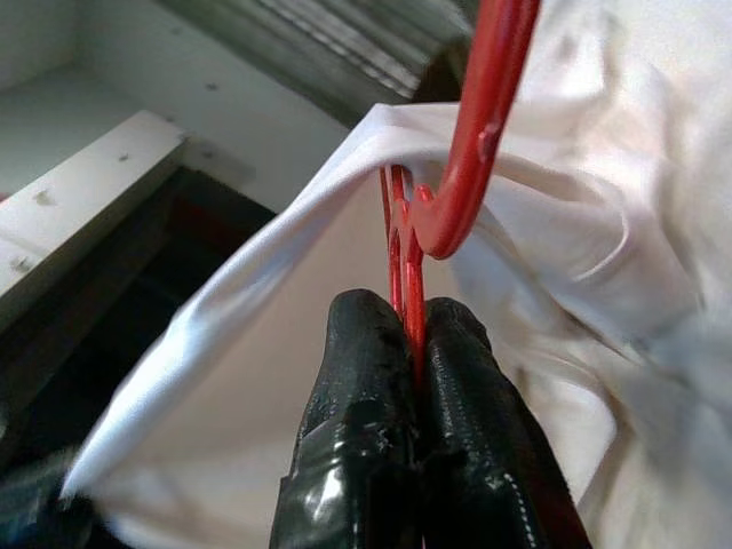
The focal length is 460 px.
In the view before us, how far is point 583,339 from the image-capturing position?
0.801ft

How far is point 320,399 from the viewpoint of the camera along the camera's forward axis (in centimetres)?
6.4

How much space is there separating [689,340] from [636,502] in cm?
8.1

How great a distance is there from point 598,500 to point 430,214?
218 millimetres

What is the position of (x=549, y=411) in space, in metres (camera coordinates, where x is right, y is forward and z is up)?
(0.099, 0.257, -0.078)

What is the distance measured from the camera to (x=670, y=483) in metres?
0.196

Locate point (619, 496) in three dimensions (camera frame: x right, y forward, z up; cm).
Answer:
(11.7, 21.8, -10.7)

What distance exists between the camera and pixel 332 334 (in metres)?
0.078

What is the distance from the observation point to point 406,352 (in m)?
0.073

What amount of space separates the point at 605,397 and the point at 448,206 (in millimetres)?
215

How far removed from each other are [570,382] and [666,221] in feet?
0.318

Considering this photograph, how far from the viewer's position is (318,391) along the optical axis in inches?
2.62

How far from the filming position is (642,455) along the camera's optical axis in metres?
0.212

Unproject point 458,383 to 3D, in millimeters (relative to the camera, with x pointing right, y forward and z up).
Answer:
(12, 66, -16)

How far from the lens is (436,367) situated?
70 millimetres

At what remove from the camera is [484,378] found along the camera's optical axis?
66mm
